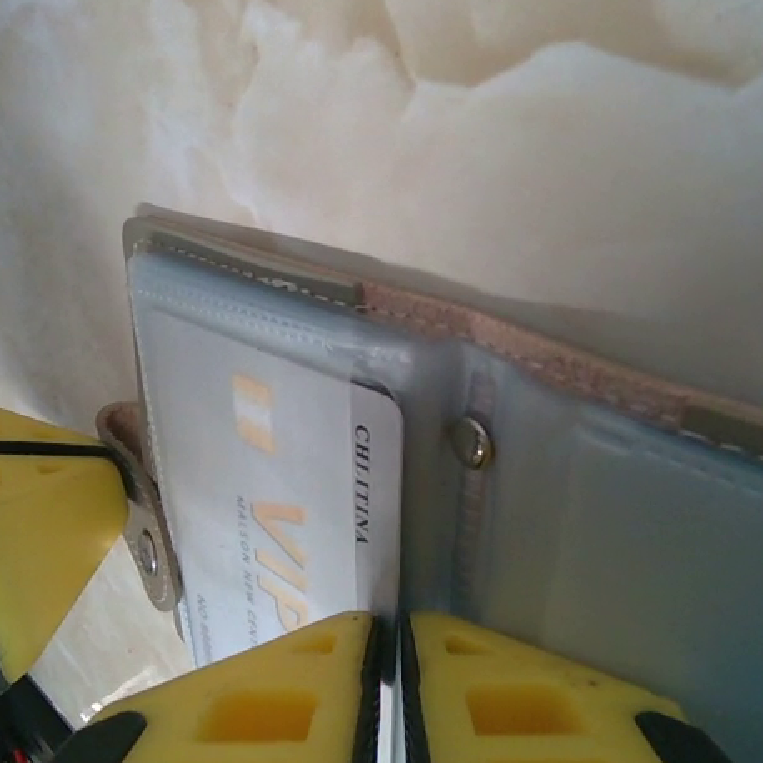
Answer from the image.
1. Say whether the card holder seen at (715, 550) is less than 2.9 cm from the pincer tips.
No.
